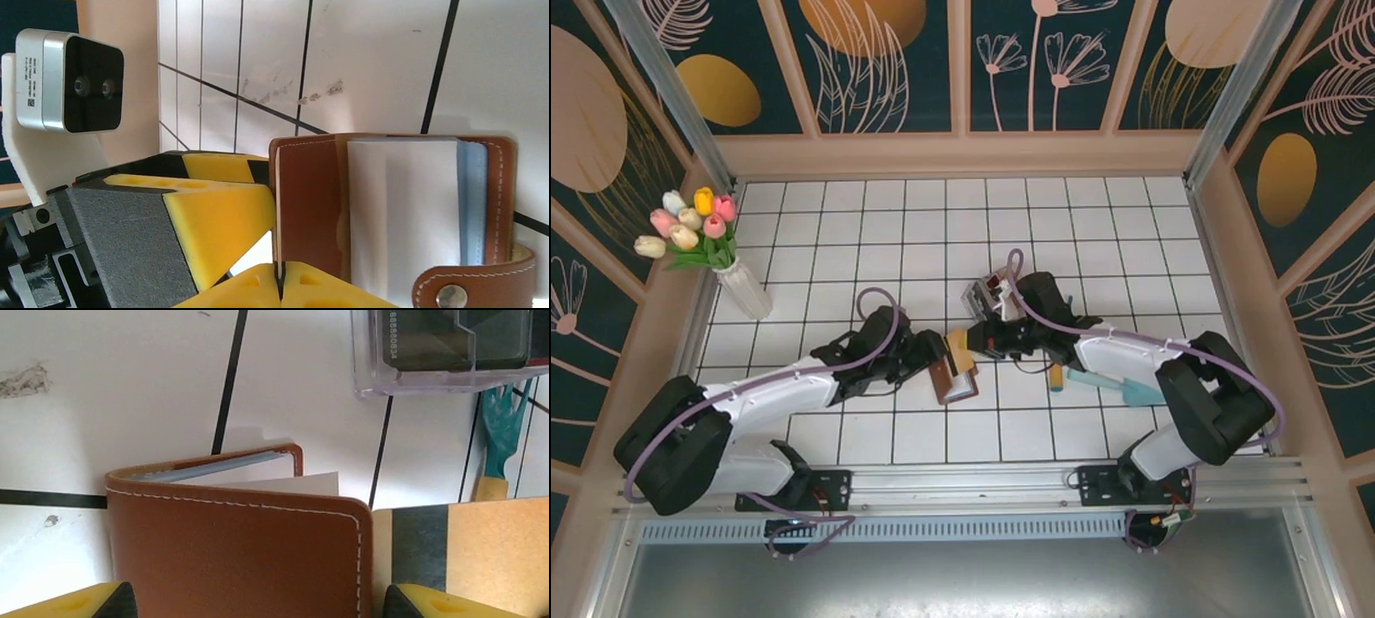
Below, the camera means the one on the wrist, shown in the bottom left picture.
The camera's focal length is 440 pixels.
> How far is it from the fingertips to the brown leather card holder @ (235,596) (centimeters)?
0.7
